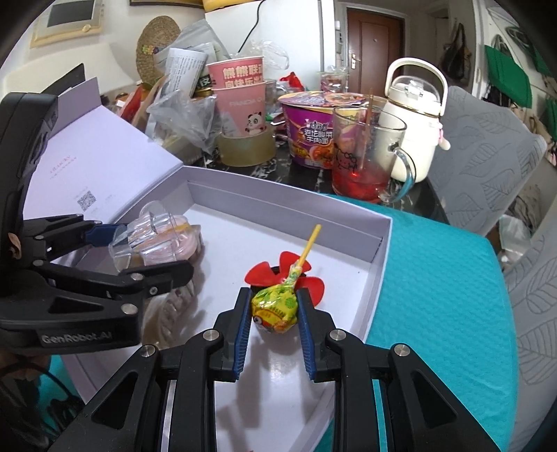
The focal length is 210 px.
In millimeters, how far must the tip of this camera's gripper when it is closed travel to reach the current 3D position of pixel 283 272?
19

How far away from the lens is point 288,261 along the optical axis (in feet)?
0.492

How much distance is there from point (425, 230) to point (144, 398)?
0.854 feet

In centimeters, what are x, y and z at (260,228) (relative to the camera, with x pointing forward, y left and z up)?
(21.6, 1.4, 0.8)

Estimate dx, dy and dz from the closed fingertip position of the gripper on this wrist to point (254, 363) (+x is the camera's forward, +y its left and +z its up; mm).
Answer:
(3, 15, -53)

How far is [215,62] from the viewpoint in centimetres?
32.6

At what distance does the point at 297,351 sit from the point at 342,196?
188mm

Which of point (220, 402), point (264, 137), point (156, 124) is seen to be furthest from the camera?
point (264, 137)

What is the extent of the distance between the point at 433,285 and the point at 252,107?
1.047 ft

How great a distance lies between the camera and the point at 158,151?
211mm

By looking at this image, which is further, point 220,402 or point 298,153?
point 298,153

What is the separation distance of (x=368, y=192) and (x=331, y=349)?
0.669 ft

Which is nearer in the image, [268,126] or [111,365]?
[111,365]

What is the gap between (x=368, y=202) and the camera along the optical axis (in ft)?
0.778

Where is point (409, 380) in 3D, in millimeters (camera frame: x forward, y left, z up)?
(49, -45, -48)

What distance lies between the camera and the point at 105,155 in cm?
18.0

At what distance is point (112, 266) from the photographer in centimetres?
16.9

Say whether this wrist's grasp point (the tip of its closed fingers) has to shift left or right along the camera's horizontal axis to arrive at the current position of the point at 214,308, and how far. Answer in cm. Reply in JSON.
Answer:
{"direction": "left", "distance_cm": 4.9}

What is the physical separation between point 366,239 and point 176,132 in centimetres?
26.5

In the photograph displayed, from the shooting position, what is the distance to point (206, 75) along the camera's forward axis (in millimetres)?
344

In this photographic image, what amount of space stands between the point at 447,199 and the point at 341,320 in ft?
1.647

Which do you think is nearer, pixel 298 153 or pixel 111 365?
pixel 111 365

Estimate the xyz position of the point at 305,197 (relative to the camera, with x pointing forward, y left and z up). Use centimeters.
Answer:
(17.0, -2.5, 3.2)

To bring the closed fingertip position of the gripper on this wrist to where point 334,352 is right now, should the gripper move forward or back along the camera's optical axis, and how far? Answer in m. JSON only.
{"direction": "back", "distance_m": 0.057}

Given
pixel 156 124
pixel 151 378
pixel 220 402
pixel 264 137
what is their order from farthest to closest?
pixel 264 137 > pixel 156 124 > pixel 220 402 > pixel 151 378

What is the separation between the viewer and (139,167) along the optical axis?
7.59 inches

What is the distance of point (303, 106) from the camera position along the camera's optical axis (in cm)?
24.2
